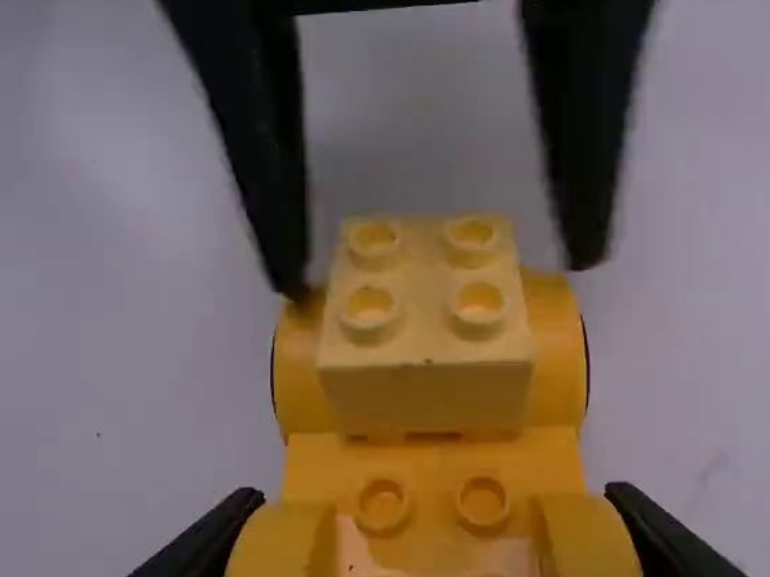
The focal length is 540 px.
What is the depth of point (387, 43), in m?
0.24
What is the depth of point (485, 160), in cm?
18.2
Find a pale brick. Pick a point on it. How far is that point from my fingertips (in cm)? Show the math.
Where the fingertips would meet: at (439, 518), depth ≈ 9.5 cm
Pale brick: at (427, 383), depth ≈ 8.1 cm
Ahead = object depth − fingertip depth = 8.1 − 9.5 = -1.4 cm
Right of the fingertips ≈ -0.2 cm
Down from the fingertips ≈ -2.5 cm
Total distance = √(ahead² + right² + down²) = √((-1.4)² + (-0.2)² + (-2.5)²) = 2.9 cm
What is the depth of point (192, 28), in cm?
7.6
